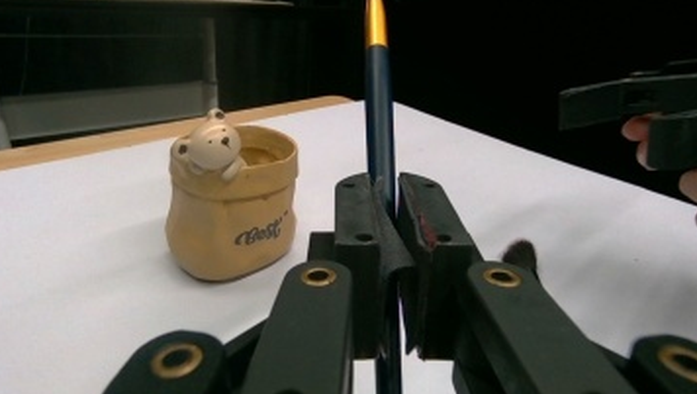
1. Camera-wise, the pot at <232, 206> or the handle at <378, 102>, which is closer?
handle
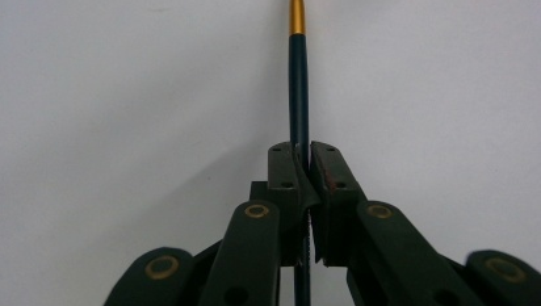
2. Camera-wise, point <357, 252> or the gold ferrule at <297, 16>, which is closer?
point <357, 252>
